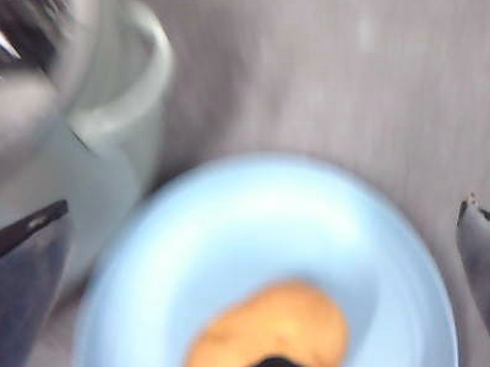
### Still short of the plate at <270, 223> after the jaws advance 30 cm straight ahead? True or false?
false

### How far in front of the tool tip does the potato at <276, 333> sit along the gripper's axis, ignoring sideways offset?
85 mm

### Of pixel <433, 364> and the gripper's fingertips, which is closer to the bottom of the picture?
pixel <433, 364>

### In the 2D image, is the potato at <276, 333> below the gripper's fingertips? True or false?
true

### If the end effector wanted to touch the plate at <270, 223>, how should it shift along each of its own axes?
right 2 mm; down 115 mm; forward 174 mm

